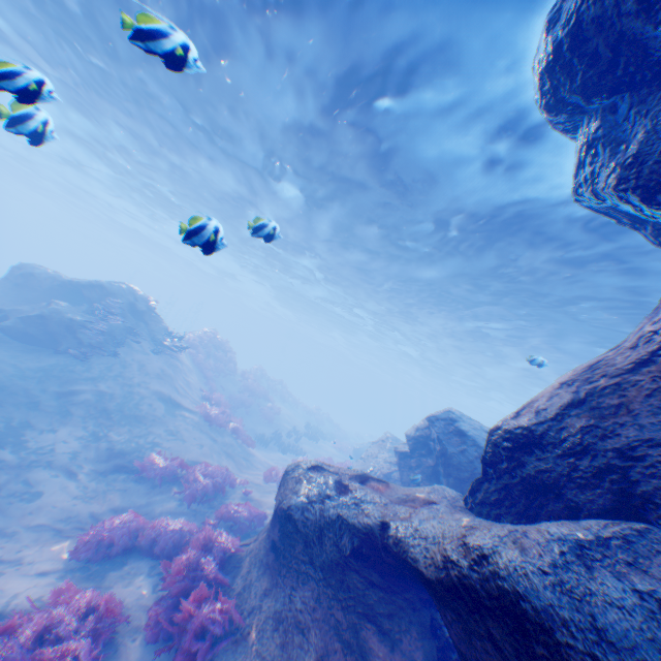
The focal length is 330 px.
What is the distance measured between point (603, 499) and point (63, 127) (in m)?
32.6

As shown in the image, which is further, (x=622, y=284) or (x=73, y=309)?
(x=73, y=309)

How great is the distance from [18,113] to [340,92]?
858 cm

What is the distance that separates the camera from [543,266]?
46.4 ft

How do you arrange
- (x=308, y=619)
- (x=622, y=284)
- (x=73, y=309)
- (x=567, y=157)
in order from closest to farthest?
(x=308, y=619)
(x=567, y=157)
(x=622, y=284)
(x=73, y=309)

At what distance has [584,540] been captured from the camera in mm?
3164

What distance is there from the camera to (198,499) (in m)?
10.1

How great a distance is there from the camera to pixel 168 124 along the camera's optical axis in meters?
16.4

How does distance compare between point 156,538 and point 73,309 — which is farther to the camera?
point 73,309

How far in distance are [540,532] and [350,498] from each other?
3.15m

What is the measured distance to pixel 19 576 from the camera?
250 inches

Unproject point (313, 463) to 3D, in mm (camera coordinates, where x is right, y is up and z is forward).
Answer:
(-361, -2809, 6996)

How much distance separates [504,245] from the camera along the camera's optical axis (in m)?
13.9

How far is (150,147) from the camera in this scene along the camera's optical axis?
19703 millimetres

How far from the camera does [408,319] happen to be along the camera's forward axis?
29750mm

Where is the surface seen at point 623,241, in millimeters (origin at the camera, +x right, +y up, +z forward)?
(9752, 2976, 11008)

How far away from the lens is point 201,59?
37.8ft

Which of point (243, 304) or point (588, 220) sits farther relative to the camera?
point (243, 304)

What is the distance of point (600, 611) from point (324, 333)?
56904mm

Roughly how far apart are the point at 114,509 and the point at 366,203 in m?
14.7

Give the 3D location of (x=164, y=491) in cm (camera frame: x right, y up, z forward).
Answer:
(-503, -487, 1002)

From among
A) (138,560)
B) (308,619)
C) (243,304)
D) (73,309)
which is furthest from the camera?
(243,304)

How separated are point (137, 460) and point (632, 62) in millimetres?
13322
